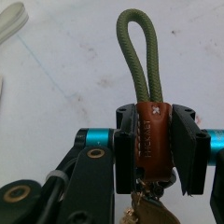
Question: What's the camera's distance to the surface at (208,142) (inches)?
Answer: Close to 2.8 in.

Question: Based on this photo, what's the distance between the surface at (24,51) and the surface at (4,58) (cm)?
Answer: Around 2.4 cm, point to point.

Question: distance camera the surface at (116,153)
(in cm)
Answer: Roughly 7.9 cm from the viewpoint.

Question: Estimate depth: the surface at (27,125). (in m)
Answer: It's roughly 0.201 m from the lens.

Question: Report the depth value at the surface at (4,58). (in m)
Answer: The camera is 0.250 m from the surface at (4,58).

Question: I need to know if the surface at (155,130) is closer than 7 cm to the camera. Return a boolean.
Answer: false

